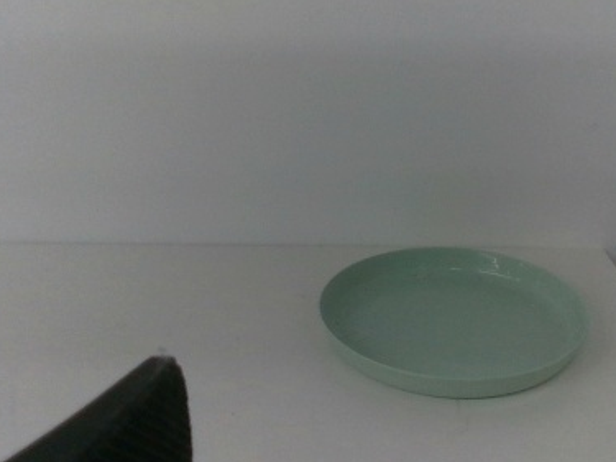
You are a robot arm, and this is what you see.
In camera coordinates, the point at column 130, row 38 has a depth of 60.4 cm.
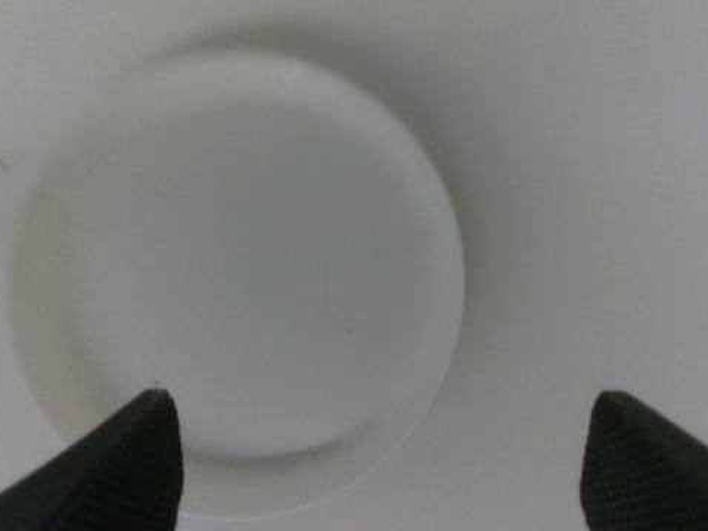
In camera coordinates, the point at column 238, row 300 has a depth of 27.7 cm.
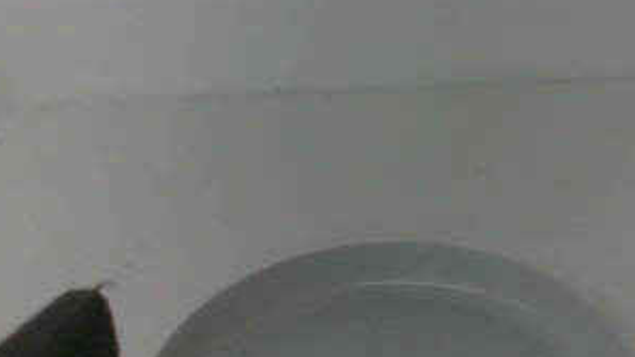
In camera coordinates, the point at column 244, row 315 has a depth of 43.5 cm.
